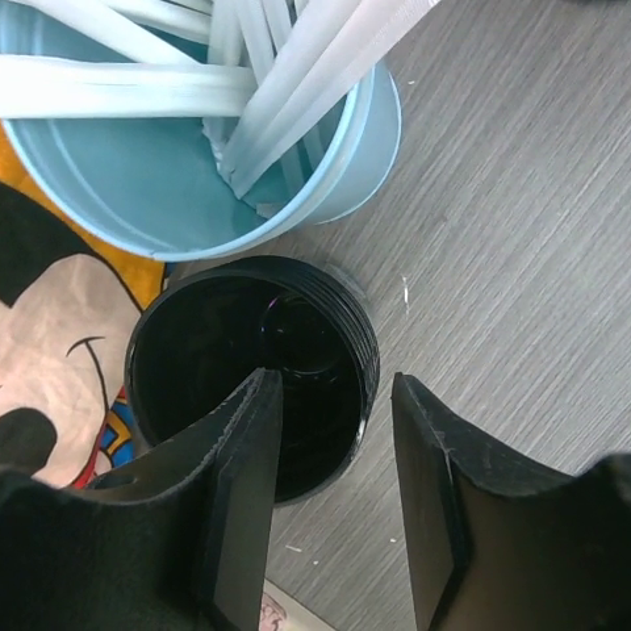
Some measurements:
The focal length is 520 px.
Counting only the direction the gripper points, the blue cup at (140, 180) is ahead of the jaw tips by 6.7 cm.
The blue cup at (140, 180) is positioned to the gripper's left.
Measured at the fingertips, my distance to the black cup at (242, 316) is 11.6 cm.
